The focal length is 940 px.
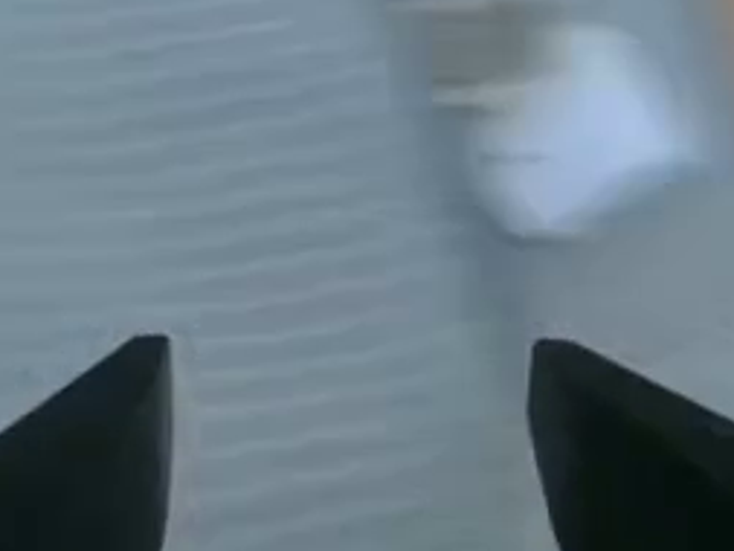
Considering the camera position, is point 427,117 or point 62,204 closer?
point 62,204

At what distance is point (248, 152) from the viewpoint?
0.617 feet

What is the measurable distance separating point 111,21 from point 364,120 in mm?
56

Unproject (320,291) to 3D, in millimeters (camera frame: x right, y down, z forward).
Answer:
(-10, 3, 185)

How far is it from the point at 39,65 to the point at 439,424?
0.347 feet

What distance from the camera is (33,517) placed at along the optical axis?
6.4 cm

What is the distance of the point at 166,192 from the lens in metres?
0.181

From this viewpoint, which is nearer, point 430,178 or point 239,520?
point 239,520

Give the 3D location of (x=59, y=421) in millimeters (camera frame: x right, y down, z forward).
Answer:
(-27, 13, 80)

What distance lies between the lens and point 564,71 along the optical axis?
213 mm

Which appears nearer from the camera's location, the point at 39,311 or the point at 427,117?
the point at 39,311

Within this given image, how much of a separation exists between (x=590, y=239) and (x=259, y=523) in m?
0.090

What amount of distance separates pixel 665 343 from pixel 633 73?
0.200 feet

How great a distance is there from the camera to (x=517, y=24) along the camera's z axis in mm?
213

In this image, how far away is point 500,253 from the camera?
0.197 metres

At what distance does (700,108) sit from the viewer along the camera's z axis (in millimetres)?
220

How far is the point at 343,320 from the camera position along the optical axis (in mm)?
185

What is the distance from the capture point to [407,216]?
0.636ft

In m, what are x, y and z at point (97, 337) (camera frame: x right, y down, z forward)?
(-0.050, 0.012, 0.170)

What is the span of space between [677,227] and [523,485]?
6.6cm
